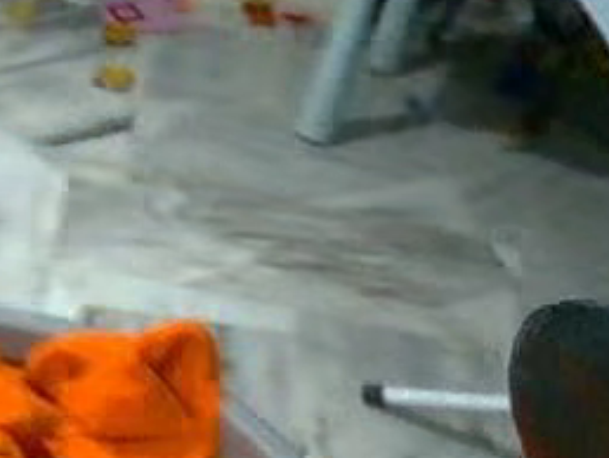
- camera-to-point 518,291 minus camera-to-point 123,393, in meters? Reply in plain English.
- by 1.17 m
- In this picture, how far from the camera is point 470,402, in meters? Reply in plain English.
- It's roughly 1.27 m from the lens.
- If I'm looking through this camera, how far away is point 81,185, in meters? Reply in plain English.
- Around 1.50 m.
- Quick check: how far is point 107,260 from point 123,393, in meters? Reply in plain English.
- Around 1.00 m.
